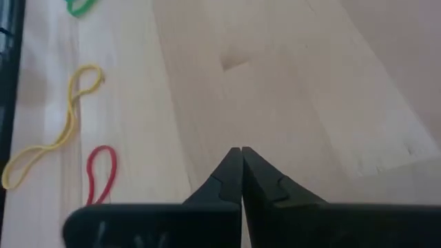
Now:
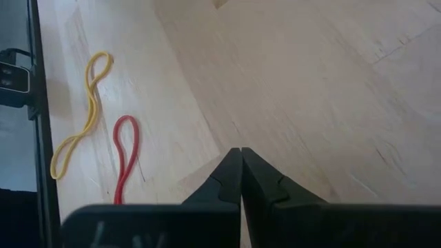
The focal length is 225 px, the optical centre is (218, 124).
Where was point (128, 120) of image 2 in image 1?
[107, 150]
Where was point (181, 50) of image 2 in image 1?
[179, 98]
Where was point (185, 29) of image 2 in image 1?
[188, 78]
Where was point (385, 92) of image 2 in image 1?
hidden
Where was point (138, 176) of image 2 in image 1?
hidden
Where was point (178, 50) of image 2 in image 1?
[176, 97]
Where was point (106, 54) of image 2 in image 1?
[97, 69]
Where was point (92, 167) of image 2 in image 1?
[55, 189]
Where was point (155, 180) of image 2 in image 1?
hidden
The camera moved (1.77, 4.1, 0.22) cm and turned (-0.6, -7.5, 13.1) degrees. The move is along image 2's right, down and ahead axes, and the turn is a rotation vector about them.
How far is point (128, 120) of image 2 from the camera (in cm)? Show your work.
Same point in image 1: (107, 150)
Lens distortion: small
Corrected for the turn = (107, 150) rotated by (0.6, 7.5, -13.1) degrees = (149, 166)
Disparity in y = 166 - 120 = 46 px
Pixels from centre = 166 - 124 = 42 px
Depth = (focal length · move down - pixels from centre · move ahead) / disparity = (225 · 4.1 - 42 · 0.22) / 46 = (922.5 - 9.24) / 46 = 913.26 / 46 = 19.9 cm
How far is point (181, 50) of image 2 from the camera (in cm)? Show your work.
Same point in image 1: (179, 98)
Lens distortion: small
Corrected for the turn = (179, 98) rotated by (0.6, 7.5, -13.1) degrees = (204, 102)
Disparity in y = 102 - 50 = 52 px
Pixels from centre = 102 - 124 = -22 px
Depth = (focal length · move down - pixels from centre · move ahead) / disparity = (225 · 4.1 - (-22) · 0.22) / 52 = (922.5 - (-4.84)) / 52 = 927.34 / 52 = 17.8 cm
